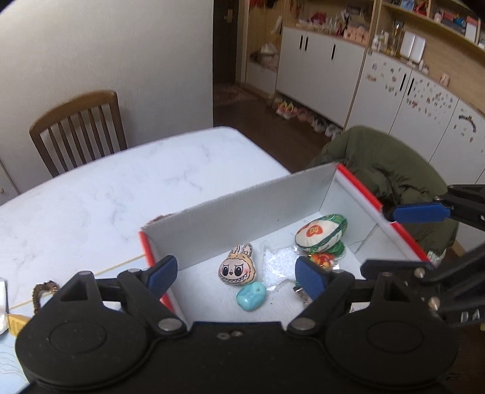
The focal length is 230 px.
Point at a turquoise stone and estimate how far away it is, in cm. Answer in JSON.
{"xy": [251, 298], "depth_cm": 25.4}
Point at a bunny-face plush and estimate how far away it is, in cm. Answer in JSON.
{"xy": [238, 270], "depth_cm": 26.9}
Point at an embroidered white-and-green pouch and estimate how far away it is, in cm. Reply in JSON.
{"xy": [321, 233], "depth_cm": 27.4}
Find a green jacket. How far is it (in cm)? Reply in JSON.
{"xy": [385, 170], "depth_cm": 57.0}
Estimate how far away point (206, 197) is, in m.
0.391
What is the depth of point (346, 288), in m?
0.079
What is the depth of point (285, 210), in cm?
32.1
